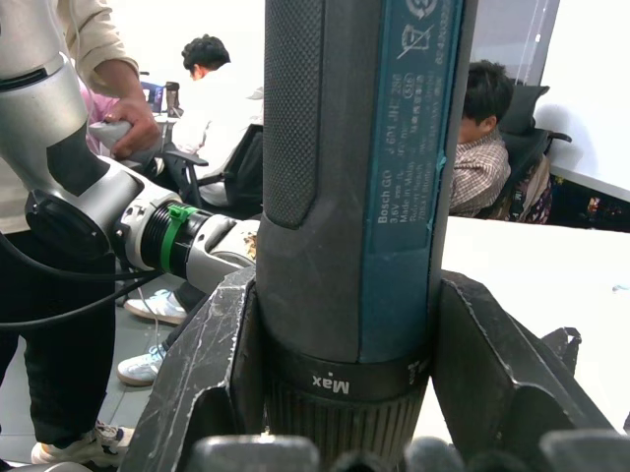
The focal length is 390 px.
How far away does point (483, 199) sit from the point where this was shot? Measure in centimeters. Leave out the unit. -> 113.4
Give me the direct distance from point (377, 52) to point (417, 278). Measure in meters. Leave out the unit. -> 0.038
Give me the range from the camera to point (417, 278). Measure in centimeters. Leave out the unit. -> 6.9
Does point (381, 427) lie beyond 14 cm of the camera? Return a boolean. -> false
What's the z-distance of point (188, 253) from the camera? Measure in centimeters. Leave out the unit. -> 26.9
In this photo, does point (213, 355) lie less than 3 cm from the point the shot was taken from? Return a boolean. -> false
